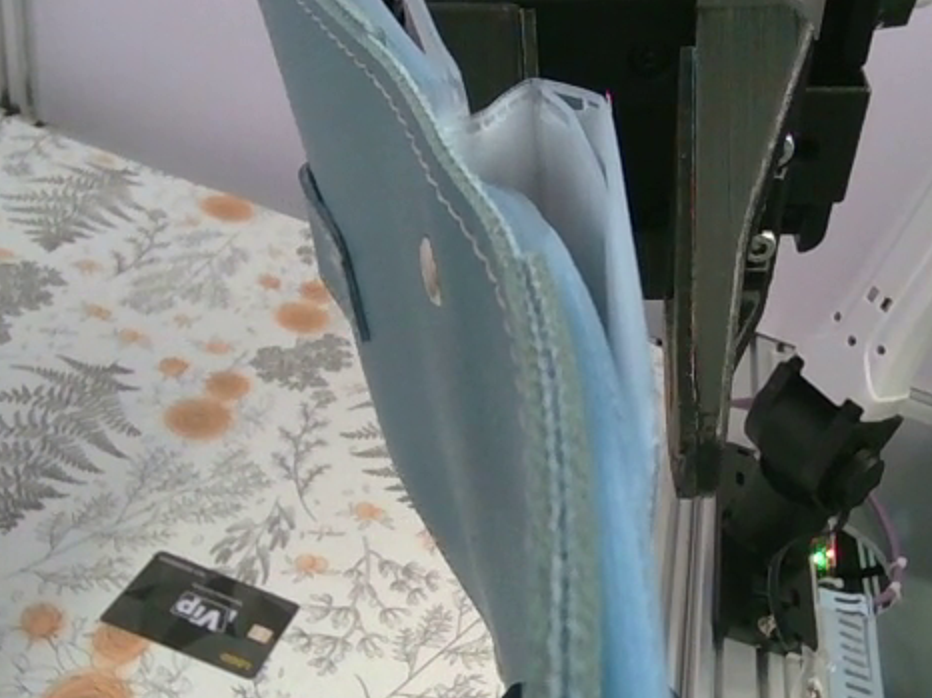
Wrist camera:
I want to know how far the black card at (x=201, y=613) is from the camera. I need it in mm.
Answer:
460 mm, roughly.
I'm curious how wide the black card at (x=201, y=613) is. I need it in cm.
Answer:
Approximately 4.7 cm.
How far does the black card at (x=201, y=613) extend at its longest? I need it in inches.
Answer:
close to 3.3 in
